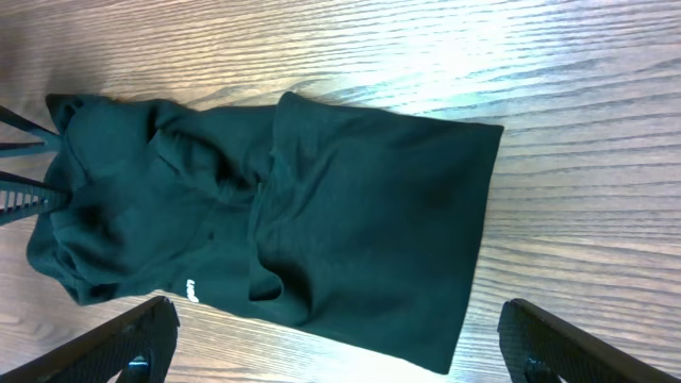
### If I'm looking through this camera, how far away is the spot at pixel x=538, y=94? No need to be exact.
227 millimeters.

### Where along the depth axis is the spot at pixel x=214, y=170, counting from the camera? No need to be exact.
278 millimeters.

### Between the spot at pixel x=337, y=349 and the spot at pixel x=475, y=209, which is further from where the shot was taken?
The spot at pixel x=337, y=349.

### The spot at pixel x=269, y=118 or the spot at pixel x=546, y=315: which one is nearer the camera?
The spot at pixel x=546, y=315.

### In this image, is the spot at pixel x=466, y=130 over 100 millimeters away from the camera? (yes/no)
Yes.

